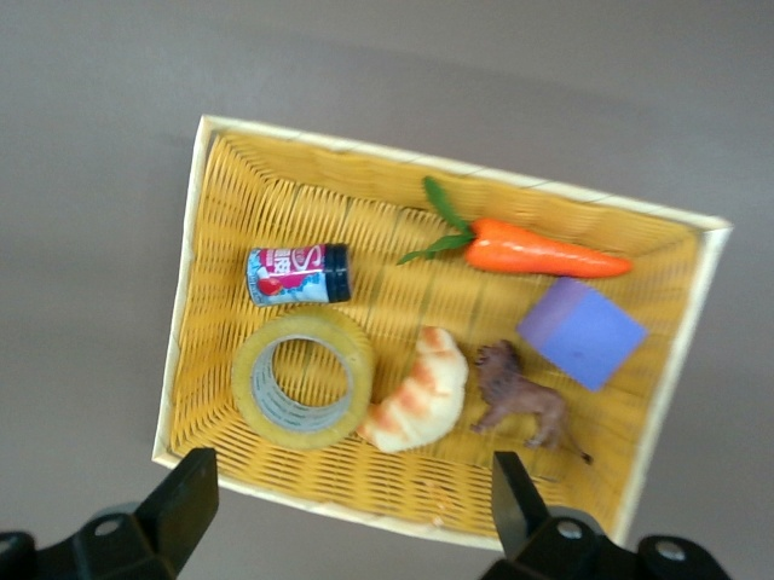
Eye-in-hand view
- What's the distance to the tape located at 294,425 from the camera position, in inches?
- Depth: 15.1 in.
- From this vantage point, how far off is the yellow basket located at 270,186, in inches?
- About 15.5 in from the camera.
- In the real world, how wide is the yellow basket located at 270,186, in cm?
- It measures about 38.5 cm.
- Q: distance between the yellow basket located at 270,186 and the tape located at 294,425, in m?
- I'd say 0.200 m.
